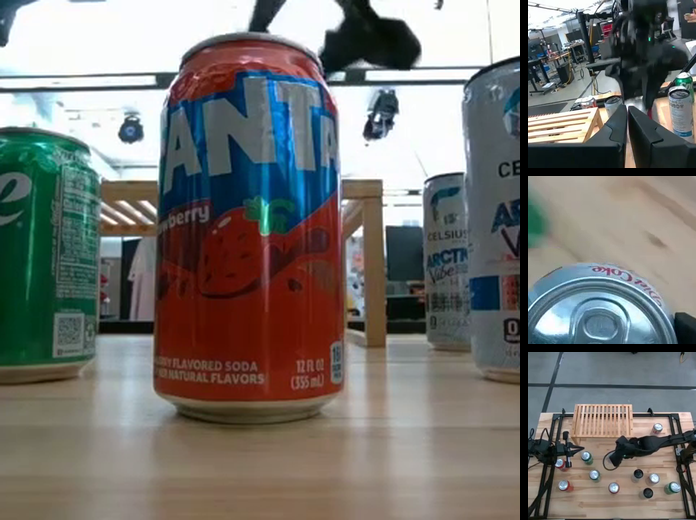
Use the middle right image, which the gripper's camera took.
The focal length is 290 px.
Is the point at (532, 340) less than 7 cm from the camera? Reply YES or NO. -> NO
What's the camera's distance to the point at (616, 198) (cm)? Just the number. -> 35.6
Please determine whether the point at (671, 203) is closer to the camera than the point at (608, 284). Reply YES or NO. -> NO
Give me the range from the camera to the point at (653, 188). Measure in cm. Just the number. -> 35.3
